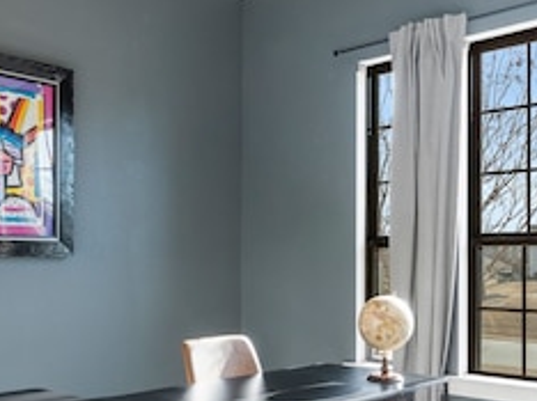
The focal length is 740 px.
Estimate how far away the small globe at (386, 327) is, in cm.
275.4
